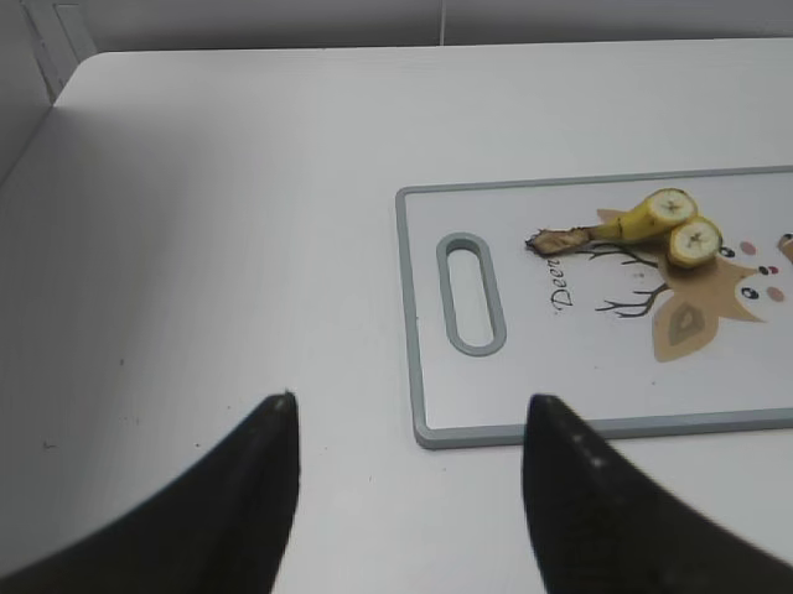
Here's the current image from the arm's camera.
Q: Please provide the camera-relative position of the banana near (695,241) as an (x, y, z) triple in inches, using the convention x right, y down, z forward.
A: (8.1, -1.0, 16.7)
